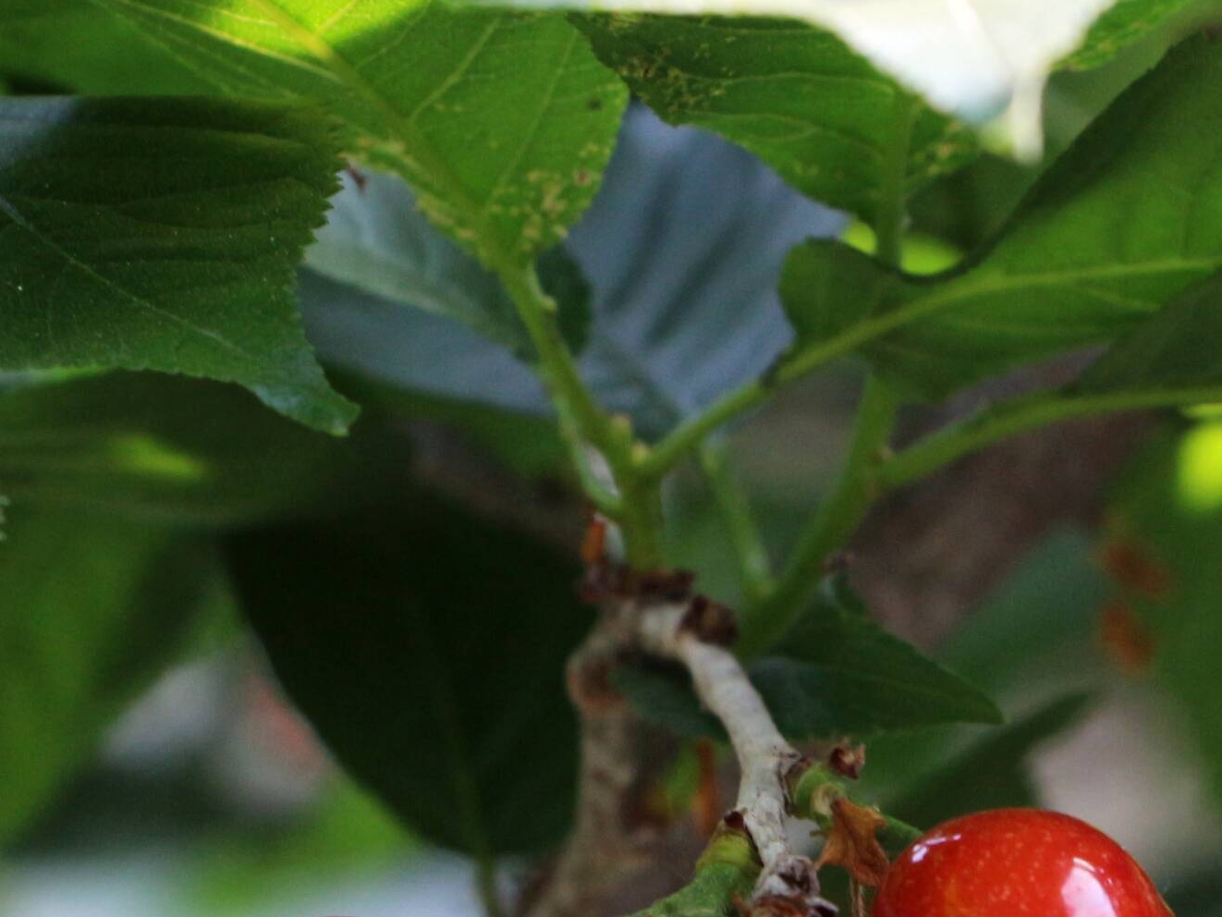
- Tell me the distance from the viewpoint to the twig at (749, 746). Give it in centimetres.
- 19.9 cm.
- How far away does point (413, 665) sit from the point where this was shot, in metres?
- Close to 0.291 m.
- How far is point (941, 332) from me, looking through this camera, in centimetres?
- Somewhere near 22.6 cm.
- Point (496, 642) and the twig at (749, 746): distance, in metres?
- They're about 0.095 m apart.
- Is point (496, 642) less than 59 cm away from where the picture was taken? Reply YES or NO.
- YES.
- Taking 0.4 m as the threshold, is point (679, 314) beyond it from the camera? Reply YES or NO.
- NO.
